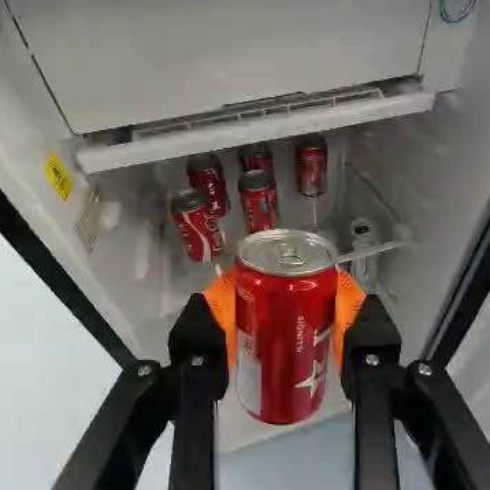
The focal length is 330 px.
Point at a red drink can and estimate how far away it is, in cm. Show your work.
Pixel: (197, 226)
Endpoints: (184, 190), (210, 260)
Size in the image = √((210 − 184)² + (260 − 190)²) = 75 px
True size ≈ 11.8 cm
Depth = focal length × true size / size in the image = 330 × 11.8 / 75 = 51.9 cm
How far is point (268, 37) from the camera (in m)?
0.262
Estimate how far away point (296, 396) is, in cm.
19.7
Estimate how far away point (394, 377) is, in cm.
12.5
